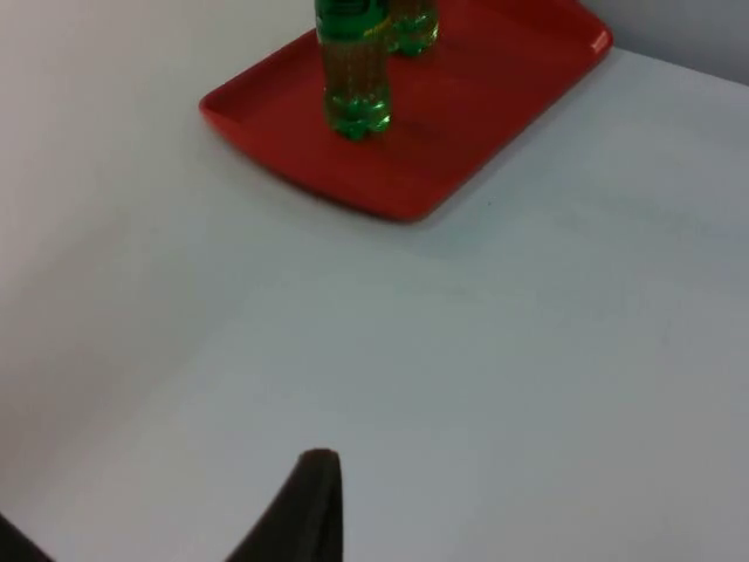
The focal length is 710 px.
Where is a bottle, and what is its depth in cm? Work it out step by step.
Location: (352, 26)
Edges: (324, 69), (385, 68)
Size in the image = sqrt((385 - 324)^2 + (69 - 68)^2) = 61 px
Real size: about 5.1 cm
Depth = focal length * real size / size in the image = 710 * 5.1 / 61 = 59.4 cm
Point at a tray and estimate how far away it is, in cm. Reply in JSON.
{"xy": [506, 57], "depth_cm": 72.0}
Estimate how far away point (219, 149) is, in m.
0.642
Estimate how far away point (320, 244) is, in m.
0.559
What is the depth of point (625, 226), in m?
0.561
